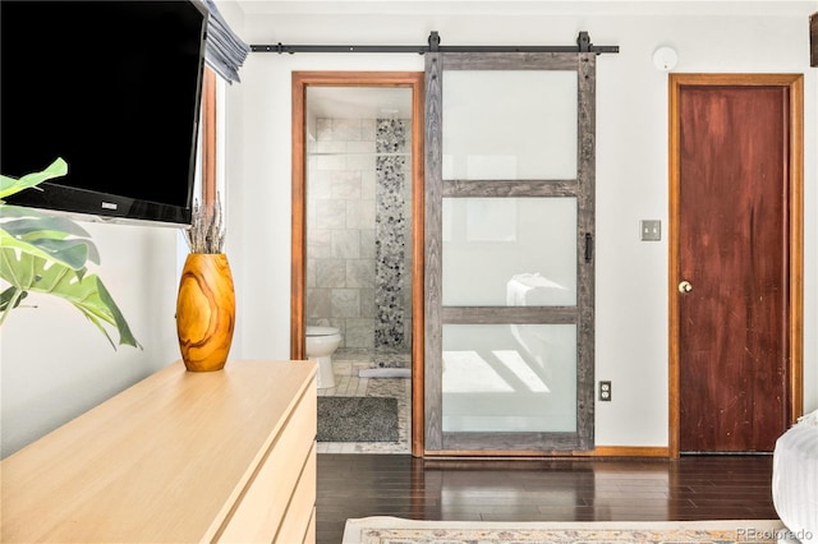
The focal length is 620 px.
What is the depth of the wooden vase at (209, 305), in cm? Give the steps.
Opposite edges: (205, 253), (205, 372)
Real size ≈ 36.5 cm
Apparent size = 372 - 253 = 119 px
Depth = focal length * real size / apparent size = 620 * 36.5 / 119 = 190.2 cm
